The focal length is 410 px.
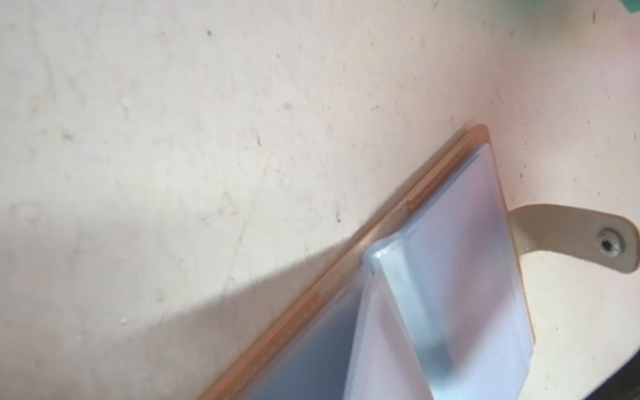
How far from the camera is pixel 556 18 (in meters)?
0.234

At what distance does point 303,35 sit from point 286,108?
0.058 ft

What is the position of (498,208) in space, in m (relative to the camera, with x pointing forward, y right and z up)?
(0.173, 0.072, -0.005)

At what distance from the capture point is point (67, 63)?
0.225 ft

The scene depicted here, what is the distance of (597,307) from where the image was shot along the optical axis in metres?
0.282

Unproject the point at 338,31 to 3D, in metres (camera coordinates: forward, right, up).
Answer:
(0.114, 0.004, 0.040)

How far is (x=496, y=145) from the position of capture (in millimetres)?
180

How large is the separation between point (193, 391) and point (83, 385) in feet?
0.071

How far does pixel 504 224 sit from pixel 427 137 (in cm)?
6.0

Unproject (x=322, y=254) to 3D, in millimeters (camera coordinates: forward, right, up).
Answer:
(106, 1, -13)

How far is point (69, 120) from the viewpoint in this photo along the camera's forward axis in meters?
0.068

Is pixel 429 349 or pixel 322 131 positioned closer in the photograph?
pixel 322 131

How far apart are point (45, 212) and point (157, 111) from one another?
0.026 m

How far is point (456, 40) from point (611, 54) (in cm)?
21.8

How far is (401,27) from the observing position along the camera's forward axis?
0.134m

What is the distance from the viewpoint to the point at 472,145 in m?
0.164

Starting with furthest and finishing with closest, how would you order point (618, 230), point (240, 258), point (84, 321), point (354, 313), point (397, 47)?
1. point (618, 230)
2. point (397, 47)
3. point (354, 313)
4. point (240, 258)
5. point (84, 321)

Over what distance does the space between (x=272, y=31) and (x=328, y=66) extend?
0.059ft

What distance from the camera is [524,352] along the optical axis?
0.191 meters

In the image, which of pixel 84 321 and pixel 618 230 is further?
pixel 618 230

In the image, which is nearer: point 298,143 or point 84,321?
point 84,321

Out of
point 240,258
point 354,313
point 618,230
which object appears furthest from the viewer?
point 618,230

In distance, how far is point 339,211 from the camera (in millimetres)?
111
